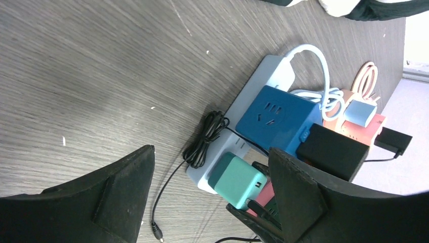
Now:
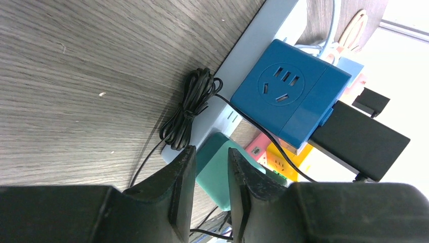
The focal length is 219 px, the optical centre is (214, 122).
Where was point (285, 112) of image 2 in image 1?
[273, 130]
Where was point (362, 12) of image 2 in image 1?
[370, 64]
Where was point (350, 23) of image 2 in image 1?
[359, 73]
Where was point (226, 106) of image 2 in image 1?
[232, 134]
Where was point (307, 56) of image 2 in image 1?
[286, 94]
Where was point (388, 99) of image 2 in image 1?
[410, 137]
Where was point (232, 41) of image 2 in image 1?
[237, 87]
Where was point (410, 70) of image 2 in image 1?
out of view
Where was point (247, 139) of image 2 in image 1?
hidden
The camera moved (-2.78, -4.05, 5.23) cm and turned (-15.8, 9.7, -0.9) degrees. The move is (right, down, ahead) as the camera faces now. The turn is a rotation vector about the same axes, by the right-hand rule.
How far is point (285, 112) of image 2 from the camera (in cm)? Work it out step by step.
In image 1: (273, 130)
Lens distortion: small
With the camera's turn undone = (273, 130) rotated by (15.8, -9.7, 0.9) degrees = (236, 70)
Shift in x = 236 − 285 = -49 px
Pixels from centre = 236 − 214 = 22 px
Depth = (focal length × move right − pixels from centre × move ahead) ÷ shift = (219 × (-2.78) − 22 × 5.23) ÷ (-49) = (-608.82 − 115.06) ÷ (-49) = -723.88 ÷ (-49) = 14.8 cm
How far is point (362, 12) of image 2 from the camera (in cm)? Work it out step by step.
In image 1: (370, 64)
Lens distortion: small
With the camera's turn undone = (370, 64) rotated by (15.8, -9.7, 0.9) degrees = (334, 5)
Shift in x = 334 − 362 = -28 px
Pixels from centre = 334 − 214 = 120 px
Depth = (focal length × move right − pixels from centre × move ahead) ÷ shift = (219 × (-2.78) − 120 × 5.23) ÷ (-28) = (-608.82 − 627.6) ÷ (-28) = -1236.42 ÷ (-28) = 44.2 cm
